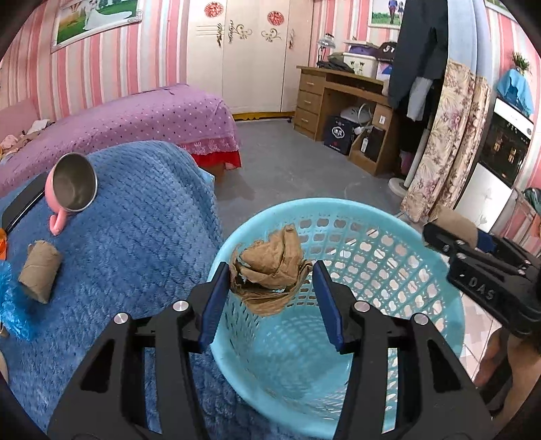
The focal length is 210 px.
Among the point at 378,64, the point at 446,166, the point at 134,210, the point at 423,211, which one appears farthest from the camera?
the point at 378,64

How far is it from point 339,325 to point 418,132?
1672mm

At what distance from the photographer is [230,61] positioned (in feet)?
5.968

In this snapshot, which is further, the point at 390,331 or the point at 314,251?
the point at 314,251

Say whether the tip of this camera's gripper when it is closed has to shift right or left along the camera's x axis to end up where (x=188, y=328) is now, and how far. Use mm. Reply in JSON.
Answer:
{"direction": "left", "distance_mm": 30}

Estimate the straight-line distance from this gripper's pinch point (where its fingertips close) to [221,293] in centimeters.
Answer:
4.5

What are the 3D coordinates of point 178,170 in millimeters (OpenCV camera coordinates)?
(-161, -78, 336)

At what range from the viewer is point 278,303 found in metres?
0.110

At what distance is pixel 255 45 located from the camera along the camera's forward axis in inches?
71.25

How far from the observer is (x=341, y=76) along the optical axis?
1.489 m

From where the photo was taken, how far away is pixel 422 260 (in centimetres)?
19.9

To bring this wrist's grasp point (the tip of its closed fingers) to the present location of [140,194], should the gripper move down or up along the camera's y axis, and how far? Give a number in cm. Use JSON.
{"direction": "up", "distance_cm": 6.0}

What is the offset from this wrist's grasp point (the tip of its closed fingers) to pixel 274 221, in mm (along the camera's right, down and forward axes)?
(4, -28, 92)

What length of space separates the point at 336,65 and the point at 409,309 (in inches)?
81.24

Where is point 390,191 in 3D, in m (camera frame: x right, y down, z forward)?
(0.855, -0.172, 1.309)

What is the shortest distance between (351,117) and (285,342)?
1903 millimetres

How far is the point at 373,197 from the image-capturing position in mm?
1228

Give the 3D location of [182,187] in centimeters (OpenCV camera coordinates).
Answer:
(-13.8, -4.3, 30.4)

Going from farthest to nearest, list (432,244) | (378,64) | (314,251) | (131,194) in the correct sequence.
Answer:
1. (378,64)
2. (314,251)
3. (131,194)
4. (432,244)

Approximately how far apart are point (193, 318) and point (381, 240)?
0.247 meters

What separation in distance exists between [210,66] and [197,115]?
1.499 meters

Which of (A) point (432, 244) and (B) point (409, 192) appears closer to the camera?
(A) point (432, 244)

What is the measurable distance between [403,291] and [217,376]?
243 millimetres

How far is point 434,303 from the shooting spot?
166mm

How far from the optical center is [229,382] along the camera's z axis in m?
0.093

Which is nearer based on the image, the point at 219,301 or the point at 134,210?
the point at 219,301

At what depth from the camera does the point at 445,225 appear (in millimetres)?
140
